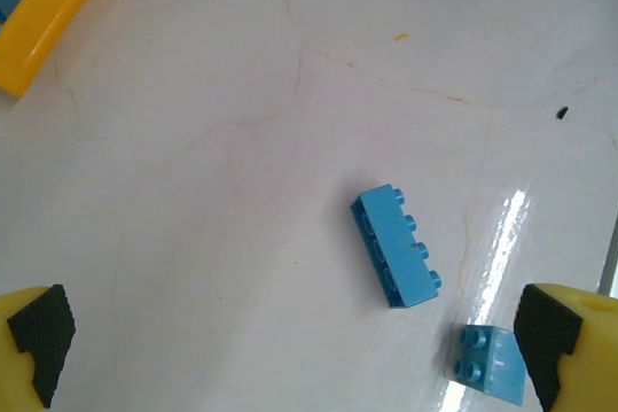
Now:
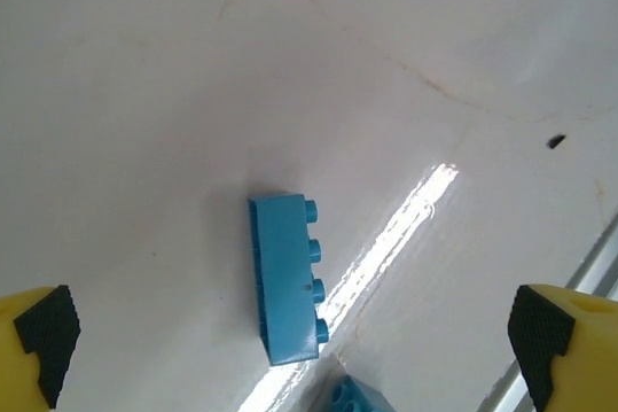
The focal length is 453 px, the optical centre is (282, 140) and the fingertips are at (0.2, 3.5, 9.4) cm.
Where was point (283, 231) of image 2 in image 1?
[384, 211]
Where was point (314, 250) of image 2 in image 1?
[410, 221]
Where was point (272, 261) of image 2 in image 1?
[383, 233]
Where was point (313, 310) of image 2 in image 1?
[424, 264]
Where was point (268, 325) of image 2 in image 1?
[395, 280]
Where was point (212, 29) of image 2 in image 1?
[292, 102]
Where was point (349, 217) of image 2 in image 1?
[427, 202]
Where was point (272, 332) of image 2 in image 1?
[399, 284]
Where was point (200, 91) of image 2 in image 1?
[296, 143]
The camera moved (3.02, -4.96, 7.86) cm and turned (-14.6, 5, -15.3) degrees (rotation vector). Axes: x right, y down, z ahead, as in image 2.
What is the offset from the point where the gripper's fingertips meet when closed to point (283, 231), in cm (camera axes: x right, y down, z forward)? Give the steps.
Same point in image 1: (384, 211)
Lens distortion: small
With the camera's turn undone = (384, 211) rotated by (14.6, -5, 15.3) degrees = (336, 115)
Disparity in y = 115 − 231 = -116 px
Pixels from centre = 115 − 140 = -25 px
Depth = (focal length × move down − pixels from centre × move ahead) / disparity = (453 × (-4.96) − (-25) × 7.86) / (-116) = (-2246.88 − (-196.5)) / (-116) = -2050.38 / (-116) = 17.7 cm
Right of the camera = (x − centre x) × depth / focal length = (283 − 282) × 17.7 / 453 = 0.0 cm
Down from the camera = (y − centre y) × depth / focal length = (231 − 140) × 17.7 / 453 = 3.6 cm
Offset = (right, down, depth) − fingertips = (0.0, 3.6, 17.7) − (0.2, 3.5, 9.4) = (-0.2, 0.1, 8.3) cm
Is that point where the fingertips would close? no
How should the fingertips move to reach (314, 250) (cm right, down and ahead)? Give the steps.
Same point in image 1: (410, 221)
Lens distortion: small
With the camera's turn undone = (410, 221) rotated by (14.6, -5, 15.3) degrees = (357, 130)
Disparity in y = 130 − 250 = -120 px
Pixels from centre = 130 − 140 = -10 px
Depth = (focal length × move down − pixels from centre × move ahead) / disparity = (453 × (-4.96) − (-10) × 7.86) / (-120) = (-2246.88 − (-78.6)) / (-120) = -2168.28 / (-120) = 18.1 cm
Right of the camera = (x − centre x) × depth / focal length = (314 − 282) × 18.1 / 453 = 1.3 cm
Down from the camera = (y − centre y) × depth / focal length = (250 − 140) × 18.1 / 453 = 4.4 cm
Offset = (right, down, depth) − fingertips = (1.3, 4.4, 18.1) − (0.2, 3.5, 9.4) = (1.1, 0.9, 8.7) cm
Is that point where the fingertips would close? no
